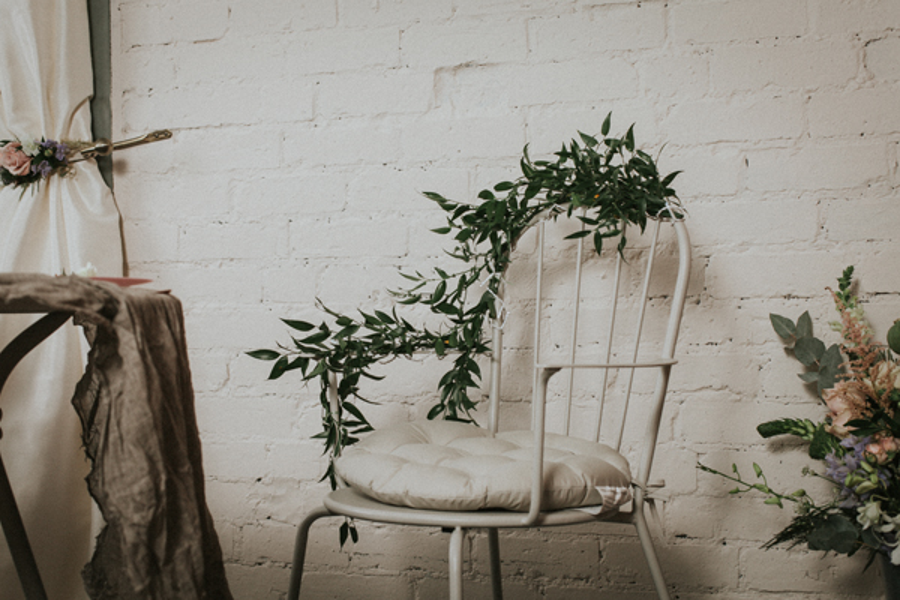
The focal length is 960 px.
- To pick up the vertical chair slat at x=638, y=329, how wide is it across in m? Answer in JSON.
- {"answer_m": 0.01}
- depth check: the chair seat cushion at x=482, y=470 vs the brass wall hook at x=119, y=144, which is farther
Answer in JSON.
- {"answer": "brass wall hook"}
- what length is the chair seat cushion at x=482, y=470
I need it in m. Answer in JSON.
- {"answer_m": 0.37}
